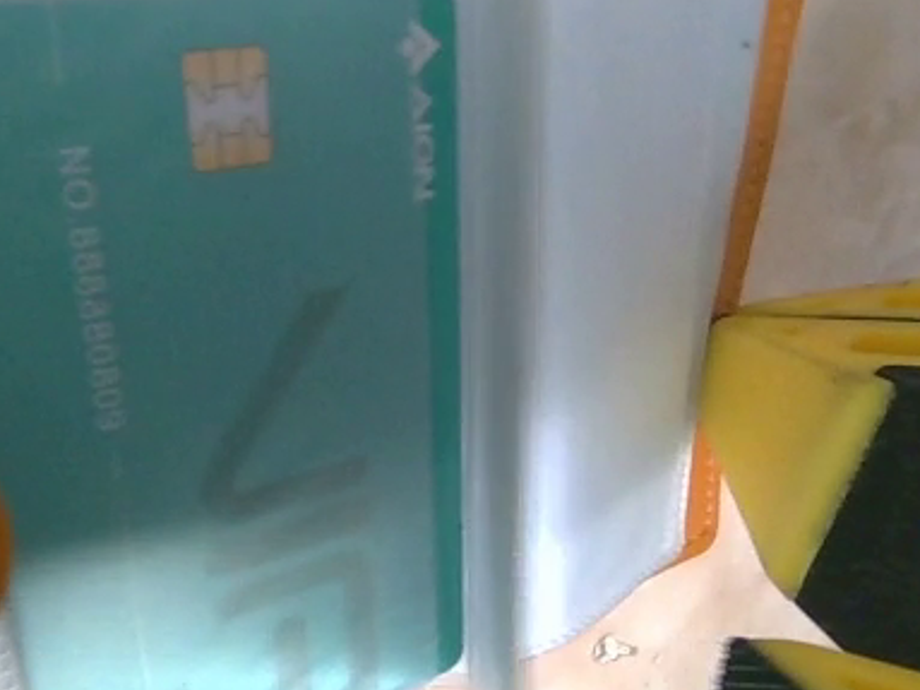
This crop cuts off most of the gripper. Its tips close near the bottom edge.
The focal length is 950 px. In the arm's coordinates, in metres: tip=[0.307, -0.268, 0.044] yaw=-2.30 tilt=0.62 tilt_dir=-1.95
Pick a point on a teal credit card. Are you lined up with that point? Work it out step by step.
Teal credit card: pixel (181, 400)
Going straight down, the gripper lands at: (278, 626)
Error right in the image ≈ -0.010 m
Error up in the image ≈ 0.028 m
Image right, in the arm's axes = (cos(yaw), sin(yaw)) = (cos(-2.30), sin(-2.30)) = (-0.666, -0.746)
Image up, in the arm's axes = (-sin(yaw), cos(yaw)) = (0.746, -0.666)
Move = error right × image right + error up × image up = -0.010 × (-0.666, -0.746) + 0.028 × (0.746, -0.666) = (0.028, -0.011) m
New position = tip + move = (0.307, -0.268) + (0.028, -0.011) = (0.335, -0.279) m
Distance to move = √(0.028² + (-0.011)²) = 0.030 m
Lined up (within 0.02 m)? 0.030 ≥ 0.02, so no
